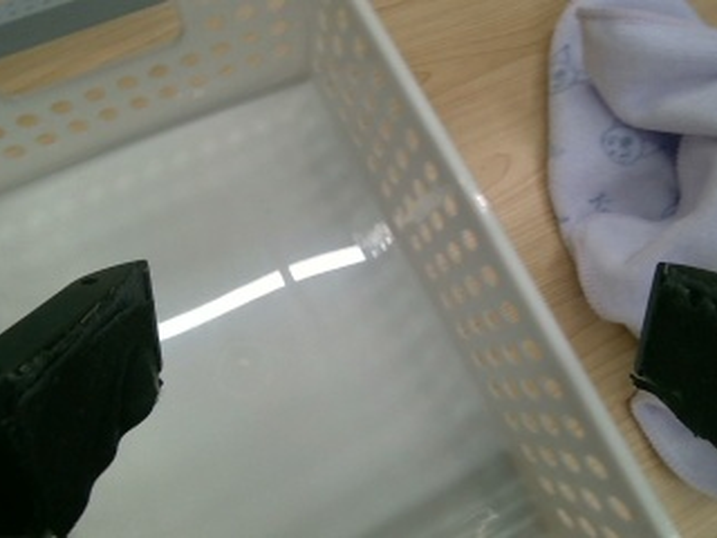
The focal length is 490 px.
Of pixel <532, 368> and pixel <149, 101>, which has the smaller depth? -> Pixel <532, 368>
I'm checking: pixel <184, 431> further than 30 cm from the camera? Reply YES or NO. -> NO
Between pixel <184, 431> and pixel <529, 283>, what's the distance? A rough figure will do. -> 16 cm
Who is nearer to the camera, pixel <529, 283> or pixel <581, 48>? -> Pixel <529, 283>
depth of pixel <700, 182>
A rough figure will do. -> 22 cm
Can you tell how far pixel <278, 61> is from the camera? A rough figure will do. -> 25 cm
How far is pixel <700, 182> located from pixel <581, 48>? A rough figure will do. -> 9 cm
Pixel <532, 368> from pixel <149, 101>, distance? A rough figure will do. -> 21 cm
